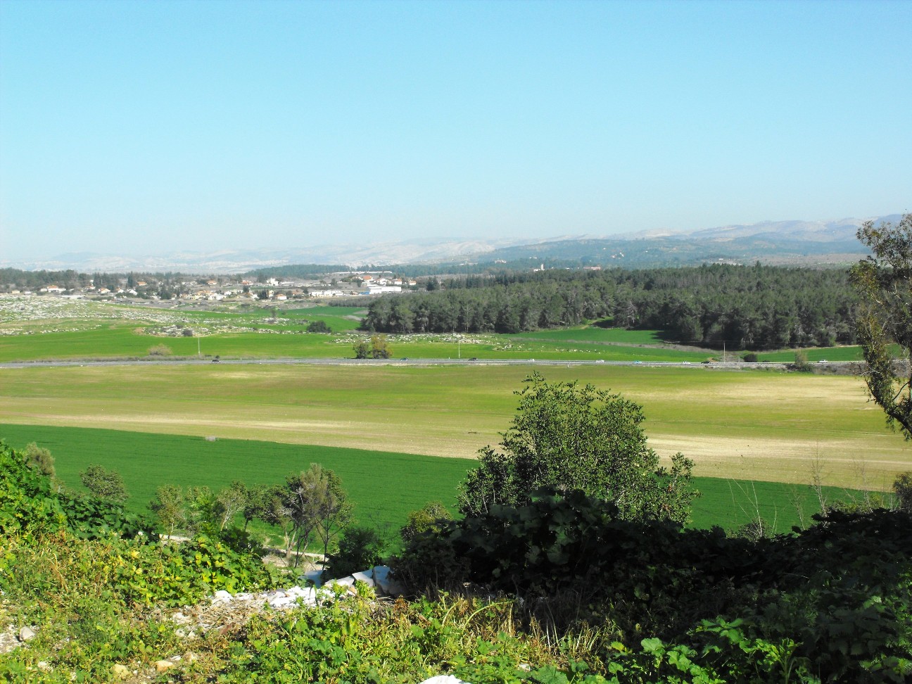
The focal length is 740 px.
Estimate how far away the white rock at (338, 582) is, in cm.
623.8
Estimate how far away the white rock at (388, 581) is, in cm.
619.3
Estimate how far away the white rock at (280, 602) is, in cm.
574.6
